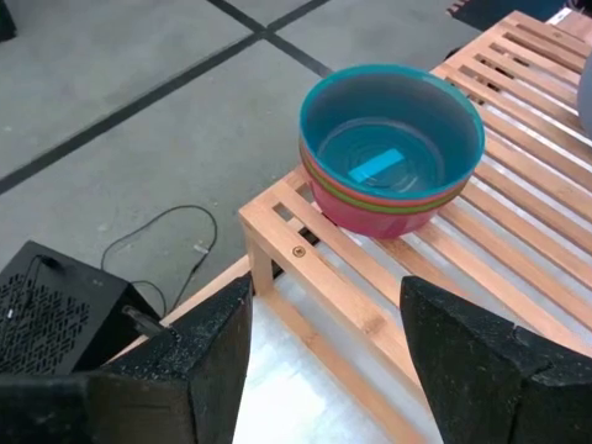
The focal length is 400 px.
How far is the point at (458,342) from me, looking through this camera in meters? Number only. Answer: 0.08
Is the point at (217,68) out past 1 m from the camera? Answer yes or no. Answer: yes
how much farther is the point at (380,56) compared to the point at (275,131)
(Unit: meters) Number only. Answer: 0.29
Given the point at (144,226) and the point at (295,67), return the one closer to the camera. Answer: point at (144,226)
